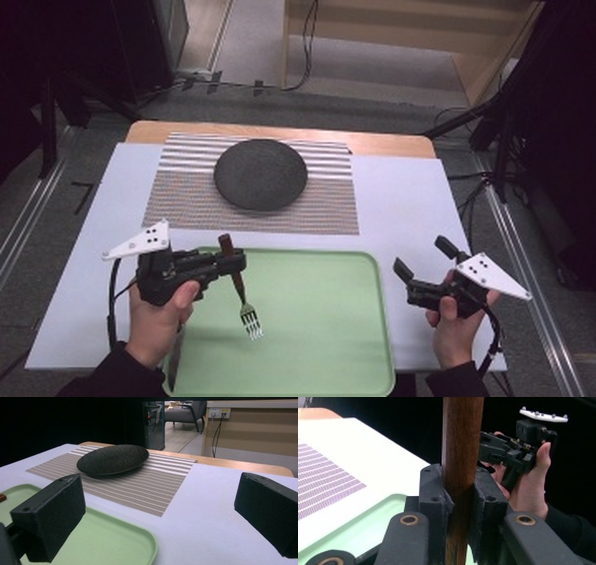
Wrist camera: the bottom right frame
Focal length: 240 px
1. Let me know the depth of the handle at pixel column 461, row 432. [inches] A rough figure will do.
3 in
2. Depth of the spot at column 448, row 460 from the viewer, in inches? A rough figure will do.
3 in
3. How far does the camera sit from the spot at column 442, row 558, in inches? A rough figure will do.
3 in
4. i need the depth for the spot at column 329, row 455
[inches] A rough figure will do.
17 in
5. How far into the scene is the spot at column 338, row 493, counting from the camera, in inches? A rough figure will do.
14 in
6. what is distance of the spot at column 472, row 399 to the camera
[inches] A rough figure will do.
3 in
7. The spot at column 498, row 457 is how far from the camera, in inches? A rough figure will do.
13 in
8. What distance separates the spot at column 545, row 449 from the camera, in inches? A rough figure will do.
14 in
